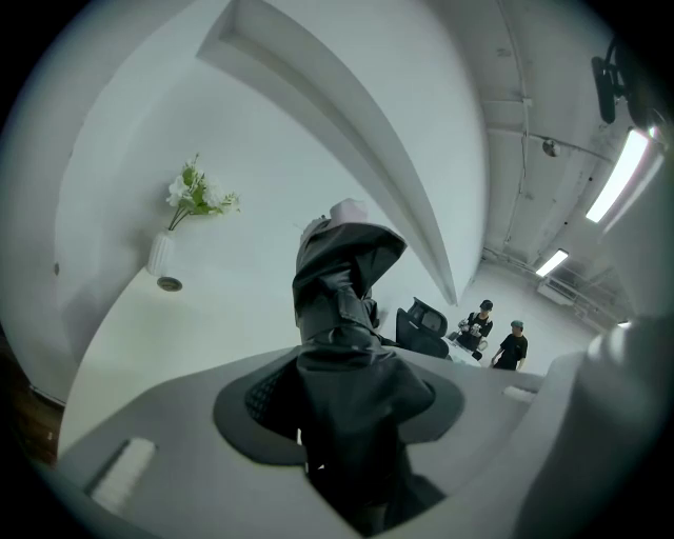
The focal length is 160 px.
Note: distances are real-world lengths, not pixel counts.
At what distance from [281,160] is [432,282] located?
1878 millimetres

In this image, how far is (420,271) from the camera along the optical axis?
4.377 ft

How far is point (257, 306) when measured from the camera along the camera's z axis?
0.56 meters

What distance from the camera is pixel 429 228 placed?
971 mm

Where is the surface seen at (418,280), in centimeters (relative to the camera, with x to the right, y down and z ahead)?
(76.6, 11.1, 139.2)

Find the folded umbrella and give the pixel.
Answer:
(343, 316)

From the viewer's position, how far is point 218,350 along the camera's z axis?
1.654ft

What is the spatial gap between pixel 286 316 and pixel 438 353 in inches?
35.35

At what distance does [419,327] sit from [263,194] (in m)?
1.10

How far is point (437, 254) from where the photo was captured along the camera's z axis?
51.47 inches

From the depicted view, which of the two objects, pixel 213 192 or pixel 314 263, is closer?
pixel 314 263

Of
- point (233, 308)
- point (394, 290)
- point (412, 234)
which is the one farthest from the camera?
point (394, 290)

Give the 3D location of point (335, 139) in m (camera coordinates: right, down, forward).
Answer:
(-0.005, -0.464, 0.477)

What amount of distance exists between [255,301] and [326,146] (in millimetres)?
613

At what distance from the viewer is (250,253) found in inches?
18.70

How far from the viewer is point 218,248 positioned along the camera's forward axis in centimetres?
41.0

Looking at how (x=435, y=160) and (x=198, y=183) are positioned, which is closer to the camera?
(x=198, y=183)

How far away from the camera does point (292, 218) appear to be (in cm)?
51.6
